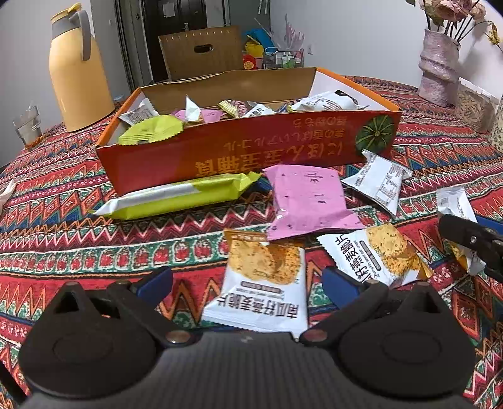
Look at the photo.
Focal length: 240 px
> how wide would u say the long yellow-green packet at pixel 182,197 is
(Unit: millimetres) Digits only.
23
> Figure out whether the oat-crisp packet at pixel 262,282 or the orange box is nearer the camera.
oat-crisp packet
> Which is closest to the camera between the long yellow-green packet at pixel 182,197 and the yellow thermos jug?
long yellow-green packet
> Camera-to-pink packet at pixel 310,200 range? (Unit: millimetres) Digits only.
183
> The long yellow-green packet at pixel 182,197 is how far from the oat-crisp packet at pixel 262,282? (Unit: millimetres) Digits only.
93
